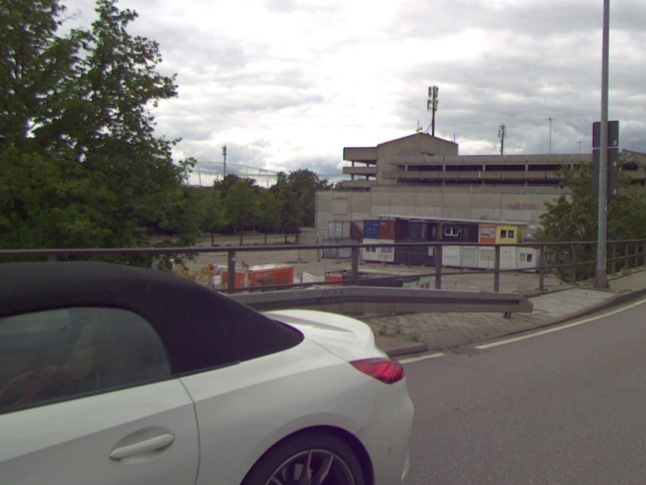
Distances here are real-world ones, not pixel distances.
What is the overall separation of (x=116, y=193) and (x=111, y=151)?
52.4 inches

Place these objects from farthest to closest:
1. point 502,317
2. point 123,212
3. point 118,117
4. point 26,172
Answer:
1. point 118,117
2. point 123,212
3. point 26,172
4. point 502,317

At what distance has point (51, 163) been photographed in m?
17.7

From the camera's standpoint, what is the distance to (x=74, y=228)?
1409 centimetres

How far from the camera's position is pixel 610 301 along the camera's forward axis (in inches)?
484

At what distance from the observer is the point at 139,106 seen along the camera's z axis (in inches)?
783

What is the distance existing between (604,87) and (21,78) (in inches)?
571

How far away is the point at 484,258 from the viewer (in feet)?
257

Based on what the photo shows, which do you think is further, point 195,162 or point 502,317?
point 195,162

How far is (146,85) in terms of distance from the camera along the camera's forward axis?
18287mm

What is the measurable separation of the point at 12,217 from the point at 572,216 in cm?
2587

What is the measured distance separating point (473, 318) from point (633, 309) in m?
4.06

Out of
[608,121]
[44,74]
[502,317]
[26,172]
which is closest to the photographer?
[502,317]

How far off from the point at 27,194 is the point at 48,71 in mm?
3819

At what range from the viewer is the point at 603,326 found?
30.7 ft

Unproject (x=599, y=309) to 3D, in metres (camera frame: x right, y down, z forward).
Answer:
(5.31, 1.23, 11.55)

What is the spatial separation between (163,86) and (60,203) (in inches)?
170

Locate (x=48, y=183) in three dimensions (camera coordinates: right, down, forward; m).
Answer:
(-6.33, -1.34, 14.69)

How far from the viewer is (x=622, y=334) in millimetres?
8721

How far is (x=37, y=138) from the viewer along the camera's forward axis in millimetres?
18079

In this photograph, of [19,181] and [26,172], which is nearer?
[19,181]

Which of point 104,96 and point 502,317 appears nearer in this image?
point 502,317

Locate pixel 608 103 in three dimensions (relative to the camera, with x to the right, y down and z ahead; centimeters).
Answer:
(666, -311, 1390)
